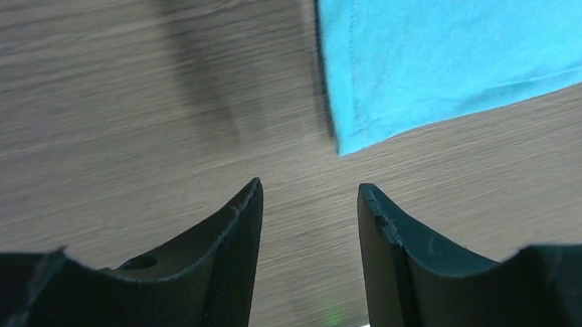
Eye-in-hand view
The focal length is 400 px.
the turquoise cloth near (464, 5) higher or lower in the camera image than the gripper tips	higher
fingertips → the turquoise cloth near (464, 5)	88 millimetres
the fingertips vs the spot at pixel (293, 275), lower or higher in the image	higher
